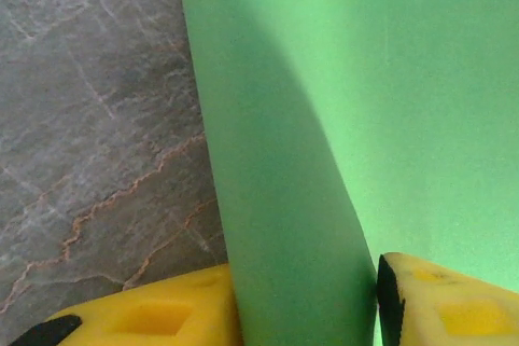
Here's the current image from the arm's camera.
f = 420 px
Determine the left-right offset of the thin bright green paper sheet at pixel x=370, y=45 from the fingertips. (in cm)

Right by 1.3 centimeters.

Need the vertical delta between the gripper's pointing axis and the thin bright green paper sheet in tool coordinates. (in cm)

Up by 4.6 centimeters.

